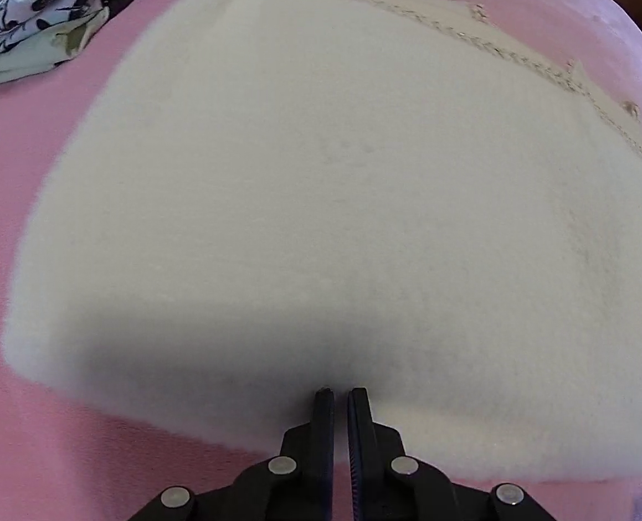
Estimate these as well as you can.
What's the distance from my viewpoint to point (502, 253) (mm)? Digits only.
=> 129
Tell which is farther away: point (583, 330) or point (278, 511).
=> point (583, 330)
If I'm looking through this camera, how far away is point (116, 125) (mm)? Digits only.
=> 131
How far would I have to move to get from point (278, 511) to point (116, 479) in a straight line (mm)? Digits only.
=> 92
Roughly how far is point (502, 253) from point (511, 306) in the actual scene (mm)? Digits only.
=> 22
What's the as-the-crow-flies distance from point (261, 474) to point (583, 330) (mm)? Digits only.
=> 151
